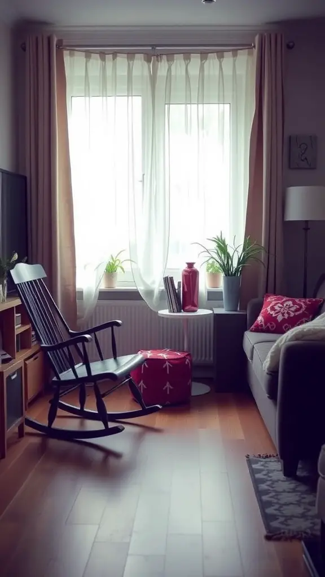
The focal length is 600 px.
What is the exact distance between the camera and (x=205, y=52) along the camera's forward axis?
464cm

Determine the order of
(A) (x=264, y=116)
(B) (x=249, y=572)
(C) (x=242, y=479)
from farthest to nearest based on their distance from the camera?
(A) (x=264, y=116) > (C) (x=242, y=479) > (B) (x=249, y=572)

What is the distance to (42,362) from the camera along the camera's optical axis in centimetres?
435

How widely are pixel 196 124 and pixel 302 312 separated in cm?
172

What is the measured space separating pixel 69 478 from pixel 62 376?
0.76m

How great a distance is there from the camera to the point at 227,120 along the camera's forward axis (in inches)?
184

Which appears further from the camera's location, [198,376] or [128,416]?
[198,376]

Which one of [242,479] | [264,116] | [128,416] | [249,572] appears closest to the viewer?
[249,572]

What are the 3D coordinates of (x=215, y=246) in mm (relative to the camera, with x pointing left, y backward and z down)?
(-416, -4703, -332)

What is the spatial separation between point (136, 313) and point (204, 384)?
0.79 metres

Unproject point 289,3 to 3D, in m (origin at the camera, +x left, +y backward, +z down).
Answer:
(-0.90, -4.21, -2.02)

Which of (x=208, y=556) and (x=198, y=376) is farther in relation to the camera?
(x=198, y=376)

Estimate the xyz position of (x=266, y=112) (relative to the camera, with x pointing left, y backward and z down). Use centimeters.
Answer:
(-79, -451, -134)

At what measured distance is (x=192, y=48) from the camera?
4.64 meters

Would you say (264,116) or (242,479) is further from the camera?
(264,116)

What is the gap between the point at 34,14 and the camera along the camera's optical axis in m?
4.45

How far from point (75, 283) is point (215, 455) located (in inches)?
79.7

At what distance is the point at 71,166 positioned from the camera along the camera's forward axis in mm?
4711

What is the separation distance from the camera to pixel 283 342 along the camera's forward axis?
9.45 ft

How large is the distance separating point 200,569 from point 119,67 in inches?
150

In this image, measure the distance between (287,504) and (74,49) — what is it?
12.1 ft

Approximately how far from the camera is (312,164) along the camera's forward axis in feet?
15.4

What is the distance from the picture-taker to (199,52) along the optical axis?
465cm
